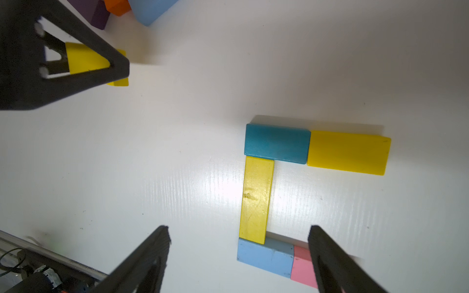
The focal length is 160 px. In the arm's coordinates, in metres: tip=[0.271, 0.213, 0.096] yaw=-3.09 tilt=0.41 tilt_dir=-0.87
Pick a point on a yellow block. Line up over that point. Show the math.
Yellow block: pixel (348, 152)
Going straight down, the gripper lands at: (255, 187)
Offset right in the image ≈ 0.078 m
Offset up in the image ≈ 0.039 m
Image right, in the arm's axes = (cos(yaw), sin(yaw)) = (cos(-3.09), sin(-3.09)) = (-0.999, -0.052)
Image up, in the arm's axes = (-sin(yaw), cos(yaw)) = (0.052, -0.999)
Move = offset right * image right + offset up * image up = 0.078 * (-0.999, -0.052) + 0.039 * (0.052, -0.999) = (-0.076, -0.043) m
New position = tip + move = (0.271, 0.213) + (-0.076, -0.043) = (0.195, 0.170) m
Length of the move = sqrt((-0.076)^2 + (-0.043)^2) = 0.087 m
Lined up before the move (within 0.02 m)? 0.087 >= 0.02, so no
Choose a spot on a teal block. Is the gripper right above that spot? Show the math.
Teal block: pixel (277, 143)
Going straight down, the gripper lands at: (255, 187)
Offset right in the image ≈ 0.019 m
Offset up in the image ≈ 0.044 m
Image right, in the arm's axes = (cos(yaw), sin(yaw)) = (cos(-3.09), sin(-3.09)) = (-0.999, -0.052)
Image up, in the arm's axes = (-sin(yaw), cos(yaw)) = (0.052, -0.999)
Move = offset right * image right + offset up * image up = 0.019 * (-0.999, -0.052) + 0.044 * (0.052, -0.999) = (-0.017, -0.045) m
New position = tip + move = (0.271, 0.213) + (-0.017, -0.045) = (0.254, 0.168) m
Length of the move = sqrt((-0.017)^2 + (-0.045)^2) = 0.048 m
Lined up (within 0.02 m)? 0.048 >= 0.02, so no
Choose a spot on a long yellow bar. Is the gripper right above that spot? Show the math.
Long yellow bar: pixel (256, 200)
Going straight down, the gripper lands at: (255, 187)
Offset right in the image ≈ 0.001 m
Offset up in the image ≈ -0.014 m
Image right, in the arm's axes = (cos(yaw), sin(yaw)) = (cos(-3.09), sin(-3.09)) = (-0.999, -0.052)
Image up, in the arm's axes = (-sin(yaw), cos(yaw)) = (0.052, -0.999)
Move = offset right * image right + offset up * image up = 0.001 * (-0.999, -0.052) + (-0.014) * (0.052, -0.999) = (-0.002, 0.014) m
New position = tip + move = (0.271, 0.213) + (-0.002, 0.014) = (0.269, 0.227) m
Length of the move = sqrt((-0.002)^2 + 0.014^2) = 0.014 m
Lined up (within 0.02 m)? 0.014 < 0.02, so yes
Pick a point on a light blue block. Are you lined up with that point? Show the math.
Light blue block: pixel (267, 256)
Going straight down, the gripper lands at: (255, 187)
Offset right in the image ≈ 0.013 m
Offset up in the image ≈ -0.073 m
Image right, in the arm's axes = (cos(yaw), sin(yaw)) = (cos(-3.09), sin(-3.09)) = (-0.999, -0.052)
Image up, in the arm's axes = (-sin(yaw), cos(yaw)) = (0.052, -0.999)
Move = offset right * image right + offset up * image up = 0.013 * (-0.999, -0.052) + (-0.073) * (0.052, -0.999) = (-0.017, 0.072) m
New position = tip + move = (0.271, 0.213) + (-0.017, 0.072) = (0.254, 0.285) m
Length of the move = sqrt((-0.017)^2 + 0.072^2) = 0.074 m
Lined up (within 0.02 m)? 0.074 >= 0.02, so no
